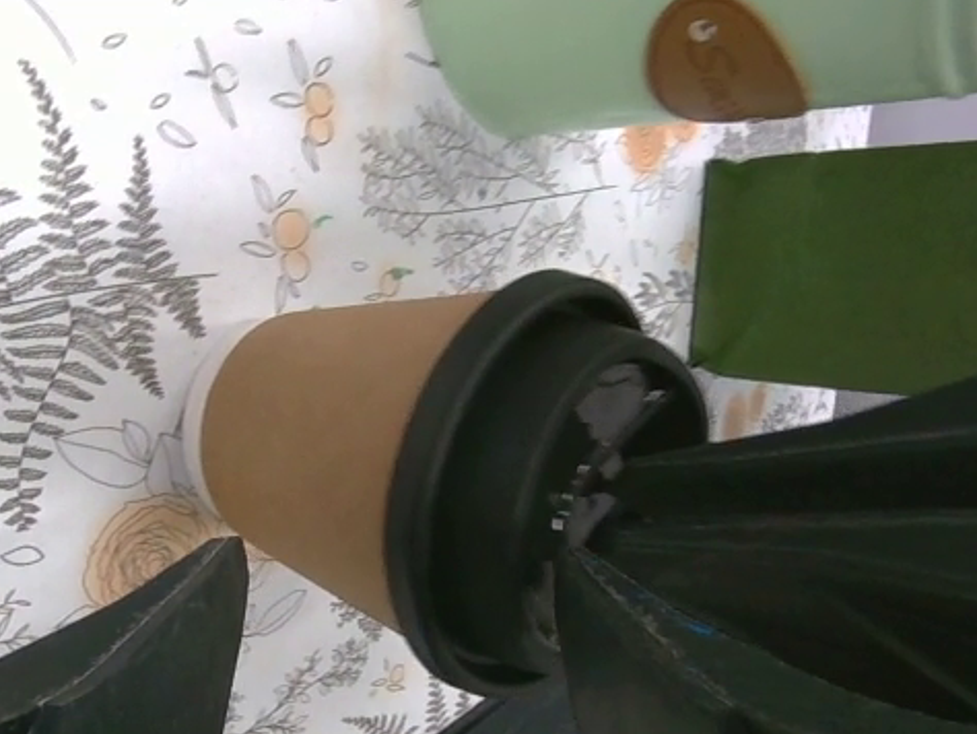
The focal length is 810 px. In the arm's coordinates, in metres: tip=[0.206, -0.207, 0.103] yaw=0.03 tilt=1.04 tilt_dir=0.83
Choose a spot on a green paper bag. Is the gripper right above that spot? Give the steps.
Green paper bag: at (903, 269)
Going straight down, the gripper lands at: (397, 560)
Error right in the picture ≈ 0.320 m
Error up in the picture ≈ 0.059 m
Picture right, in the arm's axes = (cos(yaw), sin(yaw)) = (cos(0.03), sin(0.03)) = (1.000, 0.030)
Picture up, in the arm's axes = (-sin(yaw), cos(yaw)) = (-0.030, 1.000)
Move = error right * picture right + error up * picture up = 0.320 * (1.000, 0.030) + 0.059 * (-0.030, 1.000) = (0.318, 0.069) m
Goal = tip + move = (0.206, -0.207) + (0.318, 0.069) = (0.524, -0.138) m
Length of the move = sqrt(0.318^2 + 0.069^2) = 0.325 m
Lined up (within 0.02 m)? 0.325 >= 0.02, so no
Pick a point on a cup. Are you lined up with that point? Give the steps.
Cup: at (413, 454)
Going straight down, the gripper lands at: (397, 560)
Error right in the picture ≈ 0.000 m
Error up in the picture ≈ 0.020 m
Picture right, in the arm's axes = (cos(yaw), sin(yaw)) = (cos(0.03), sin(0.03)) = (1.000, 0.030)
Picture up, in the arm's axes = (-sin(yaw), cos(yaw)) = (-0.030, 1.000)
Move = error right * picture right + error up * picture up = 0.000 * (1.000, 0.030) + 0.020 * (-0.030, 1.000) = (-0.001, 0.020) m
Goal = tip + move = (0.206, -0.207) + (-0.001, 0.020) = (0.205, -0.187) m
Length of the move = sqrt((-0.001)^2 + 0.020^2) = 0.02002 m
Lined up (within 0.02 m)? 0.02002 >= 0.02, so no
